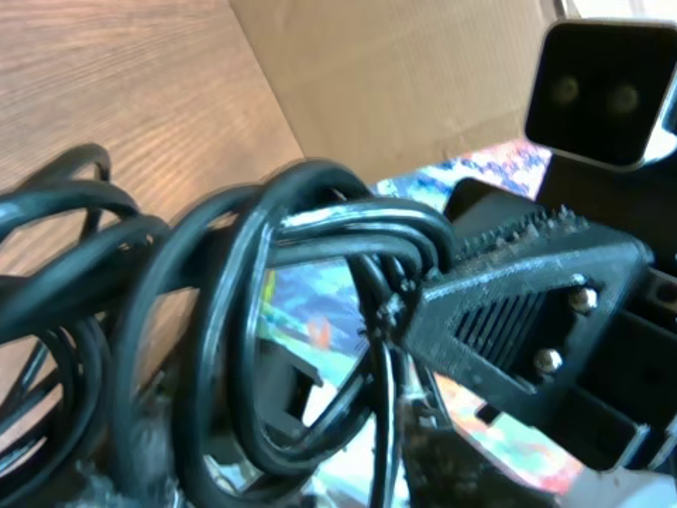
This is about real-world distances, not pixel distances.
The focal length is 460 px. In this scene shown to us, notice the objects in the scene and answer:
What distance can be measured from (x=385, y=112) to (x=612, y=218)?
64.9 centimetres

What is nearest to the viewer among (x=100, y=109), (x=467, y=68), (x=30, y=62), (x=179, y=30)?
(x=30, y=62)

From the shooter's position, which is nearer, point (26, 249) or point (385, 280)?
point (385, 280)

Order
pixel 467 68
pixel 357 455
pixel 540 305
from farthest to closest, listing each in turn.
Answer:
pixel 467 68 > pixel 357 455 > pixel 540 305

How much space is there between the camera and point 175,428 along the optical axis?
0.08 meters

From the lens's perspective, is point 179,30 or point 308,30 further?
point 308,30

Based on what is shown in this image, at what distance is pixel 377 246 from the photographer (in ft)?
0.33

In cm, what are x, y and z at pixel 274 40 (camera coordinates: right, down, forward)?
(-10.6, -35.2, 74.7)

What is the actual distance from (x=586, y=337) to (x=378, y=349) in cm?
6.8

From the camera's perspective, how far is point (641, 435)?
0.457 feet

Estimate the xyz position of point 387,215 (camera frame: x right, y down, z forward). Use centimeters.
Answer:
(1.0, -0.8, 10.1)

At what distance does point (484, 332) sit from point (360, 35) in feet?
2.26

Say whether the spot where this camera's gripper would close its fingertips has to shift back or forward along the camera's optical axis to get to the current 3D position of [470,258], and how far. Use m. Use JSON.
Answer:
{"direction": "forward", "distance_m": 0.027}

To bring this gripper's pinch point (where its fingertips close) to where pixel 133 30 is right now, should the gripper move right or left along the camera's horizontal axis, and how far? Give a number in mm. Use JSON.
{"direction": "left", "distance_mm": 232}

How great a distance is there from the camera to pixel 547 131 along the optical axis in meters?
0.16

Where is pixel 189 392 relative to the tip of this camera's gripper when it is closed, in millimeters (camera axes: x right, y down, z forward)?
(-16, -10, -20)

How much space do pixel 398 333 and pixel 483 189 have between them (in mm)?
90

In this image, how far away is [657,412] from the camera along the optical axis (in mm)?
142

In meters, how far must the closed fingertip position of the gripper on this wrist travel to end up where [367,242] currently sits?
0.04

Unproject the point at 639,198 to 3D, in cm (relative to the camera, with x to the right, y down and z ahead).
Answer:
(9.6, -1.8, 15.5)

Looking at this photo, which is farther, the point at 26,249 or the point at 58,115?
the point at 58,115

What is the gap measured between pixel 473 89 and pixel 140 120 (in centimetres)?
49.3

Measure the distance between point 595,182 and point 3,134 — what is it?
41.7 centimetres

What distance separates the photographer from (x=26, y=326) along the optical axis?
85 mm

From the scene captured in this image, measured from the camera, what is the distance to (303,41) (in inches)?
29.07

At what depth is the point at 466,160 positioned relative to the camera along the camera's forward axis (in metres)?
0.78

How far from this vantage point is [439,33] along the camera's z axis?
0.69 metres
